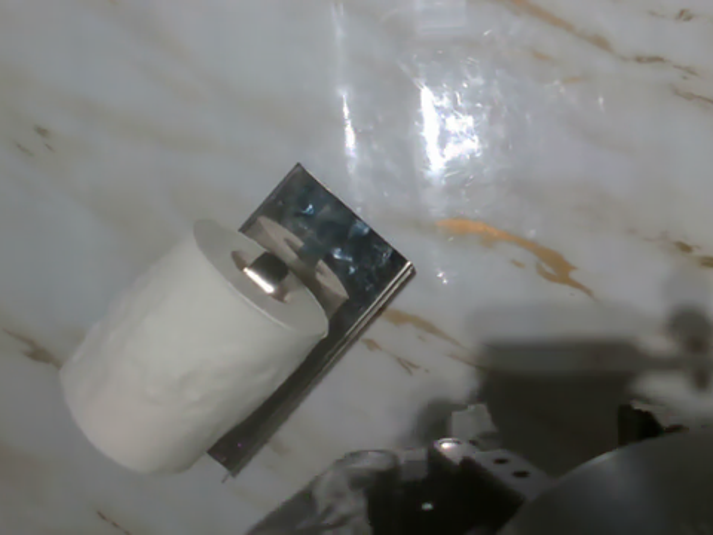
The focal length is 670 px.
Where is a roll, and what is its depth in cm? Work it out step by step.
Position in the image: (198, 342)
Edges: (94, 445), (255, 284)
Size in pixels = √((255 - 94)² + (445 - 284)²) = 228 px
Real size ≈ 11.1 cm
Distance = focal length · real size / size in pixels = 670 · 11.1 / 228 = 32.6 cm
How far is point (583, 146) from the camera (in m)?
0.421
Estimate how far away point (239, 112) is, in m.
0.427
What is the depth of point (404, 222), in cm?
42.9
